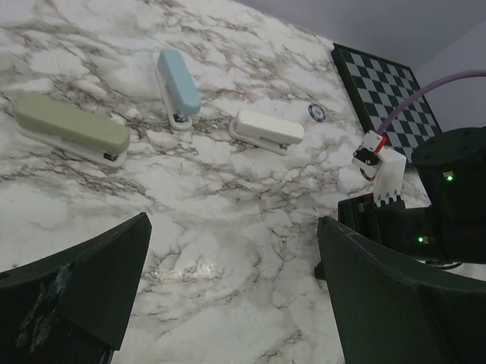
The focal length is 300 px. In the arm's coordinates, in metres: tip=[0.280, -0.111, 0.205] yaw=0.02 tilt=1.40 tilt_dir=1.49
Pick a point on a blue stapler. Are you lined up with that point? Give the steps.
Blue stapler: pixel (181, 98)
Spot straight below the gripper: (144, 283)
Gap right in the image: about -0.001 m
Gap up in the image: about 0.204 m
Image right, in the arm's axes = (cos(yaw), sin(yaw)) = (cos(0.02), sin(0.02)) = (1.000, 0.020)
Image up, in the arm's axes = (-sin(yaw), cos(yaw)) = (-0.020, 1.000)
Move = gap right * image right + gap up * image up = -0.001 * (1.000, 0.020) + 0.204 * (-0.020, 1.000) = (-0.005, 0.204) m
Goal = tip + move = (0.280, -0.111) + (-0.005, 0.204) = (0.275, 0.093) m
Length of the move = sqrt((-0.005)^2 + 0.204^2) = 0.204 m
Lined up (within 0.02 m)? 0.204 >= 0.02, so no
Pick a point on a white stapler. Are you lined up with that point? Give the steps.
White stapler: pixel (270, 133)
Spot straight below the gripper: (144, 283)
Gap right in the image: about 0.131 m
Gap up in the image: about 0.207 m
Image right, in the arm's axes = (cos(yaw), sin(yaw)) = (cos(0.02), sin(0.02)) = (1.000, 0.020)
Image up, in the arm's axes = (-sin(yaw), cos(yaw)) = (-0.020, 1.000)
Move = gap right * image right + gap up * image up = 0.131 * (1.000, 0.020) + 0.207 * (-0.020, 1.000) = (0.127, 0.210) m
Goal = tip + move = (0.280, -0.111) + (0.127, 0.210) = (0.407, 0.099) m
Length of the move = sqrt(0.127^2 + 0.210^2) = 0.245 m
Lined up (within 0.02 m)? 0.245 >= 0.02, so no
